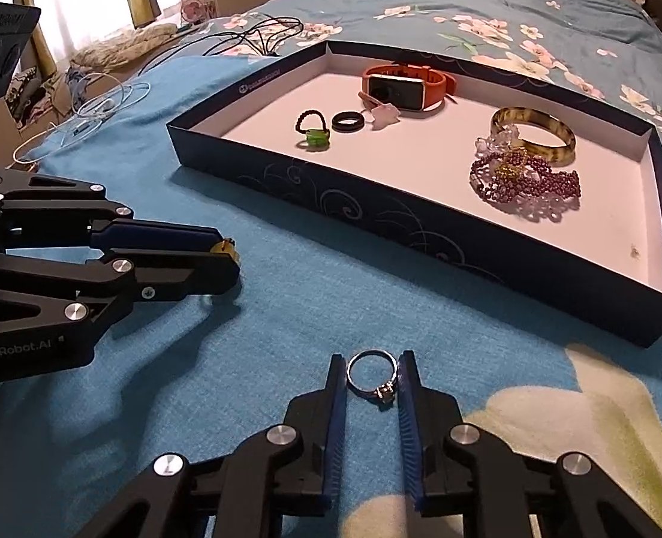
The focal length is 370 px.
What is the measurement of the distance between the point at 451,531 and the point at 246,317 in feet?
0.368

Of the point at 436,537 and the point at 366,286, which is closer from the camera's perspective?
the point at 436,537

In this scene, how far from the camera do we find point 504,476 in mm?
58

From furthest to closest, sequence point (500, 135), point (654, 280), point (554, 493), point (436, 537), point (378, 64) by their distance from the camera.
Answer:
point (378, 64) > point (500, 135) > point (654, 280) > point (436, 537) > point (554, 493)

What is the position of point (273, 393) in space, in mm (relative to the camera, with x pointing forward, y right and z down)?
(128, -21, 45)

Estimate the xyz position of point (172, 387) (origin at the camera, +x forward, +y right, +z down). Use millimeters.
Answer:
(133, -64, 47)

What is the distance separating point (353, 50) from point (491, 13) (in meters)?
0.667

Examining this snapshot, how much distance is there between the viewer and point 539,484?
0.059 metres

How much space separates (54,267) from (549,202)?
22.5cm

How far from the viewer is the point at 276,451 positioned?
70mm

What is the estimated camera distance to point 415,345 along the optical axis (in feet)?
0.437

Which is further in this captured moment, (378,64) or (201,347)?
(378,64)

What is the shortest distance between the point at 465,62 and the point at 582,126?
106 mm

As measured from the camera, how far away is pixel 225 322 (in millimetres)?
150

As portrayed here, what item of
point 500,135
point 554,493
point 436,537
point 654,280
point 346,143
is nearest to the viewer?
point 554,493

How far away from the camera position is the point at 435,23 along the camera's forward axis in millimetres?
545

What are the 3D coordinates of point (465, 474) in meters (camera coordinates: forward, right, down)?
(0.065, 0.027, 0.043)

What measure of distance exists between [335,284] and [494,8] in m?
1.010

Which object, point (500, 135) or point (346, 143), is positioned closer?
point (500, 135)

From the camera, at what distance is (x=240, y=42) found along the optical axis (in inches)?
30.58

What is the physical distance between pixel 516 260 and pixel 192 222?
0.539 ft

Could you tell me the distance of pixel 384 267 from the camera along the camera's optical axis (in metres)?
0.159

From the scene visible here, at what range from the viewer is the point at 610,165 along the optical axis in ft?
0.639
